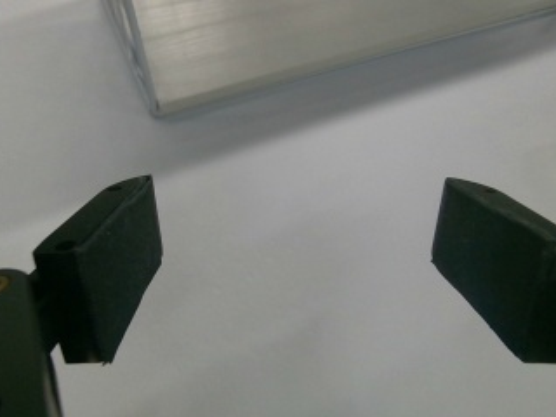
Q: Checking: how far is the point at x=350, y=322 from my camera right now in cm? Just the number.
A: 19.1
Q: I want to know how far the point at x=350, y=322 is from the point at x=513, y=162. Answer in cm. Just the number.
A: 16.8
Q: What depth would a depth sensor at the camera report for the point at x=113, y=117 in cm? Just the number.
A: 24.5
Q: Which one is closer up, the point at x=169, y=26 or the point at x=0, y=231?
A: point at x=0, y=231
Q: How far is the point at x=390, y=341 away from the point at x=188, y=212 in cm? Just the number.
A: 12.7
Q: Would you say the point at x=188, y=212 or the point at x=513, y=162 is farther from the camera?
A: point at x=513, y=162
